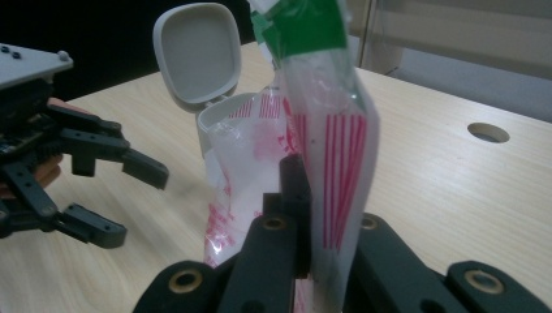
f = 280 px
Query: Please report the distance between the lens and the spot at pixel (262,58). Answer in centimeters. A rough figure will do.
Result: Roughly 63 centimeters from the viewpoint.
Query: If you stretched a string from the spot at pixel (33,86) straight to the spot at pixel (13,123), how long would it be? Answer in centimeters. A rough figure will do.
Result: I get 3 centimeters.
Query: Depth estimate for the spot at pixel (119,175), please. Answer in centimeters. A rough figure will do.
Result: It's about 34 centimeters away.
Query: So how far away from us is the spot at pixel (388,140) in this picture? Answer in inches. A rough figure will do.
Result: It's 15 inches away.
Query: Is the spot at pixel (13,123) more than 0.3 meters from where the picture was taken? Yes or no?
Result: No
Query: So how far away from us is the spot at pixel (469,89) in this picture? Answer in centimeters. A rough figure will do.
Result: Close to 184 centimeters.
